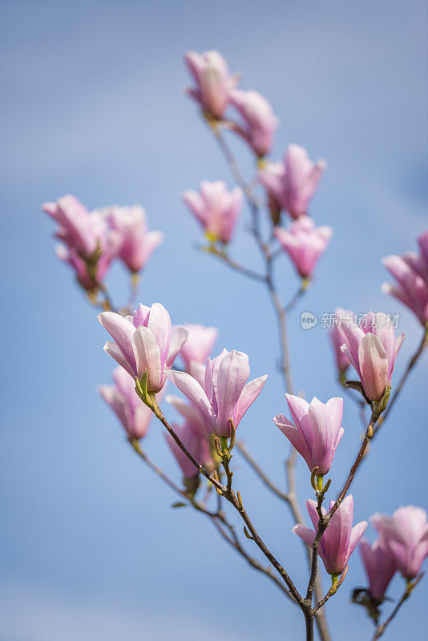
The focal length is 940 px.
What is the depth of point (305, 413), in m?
0.891
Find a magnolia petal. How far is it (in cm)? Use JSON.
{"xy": [148, 357], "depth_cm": 89.6}
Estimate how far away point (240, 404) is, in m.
0.889
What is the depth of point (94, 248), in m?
1.705
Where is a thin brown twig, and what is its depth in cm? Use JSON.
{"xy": [212, 519], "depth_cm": 120.7}
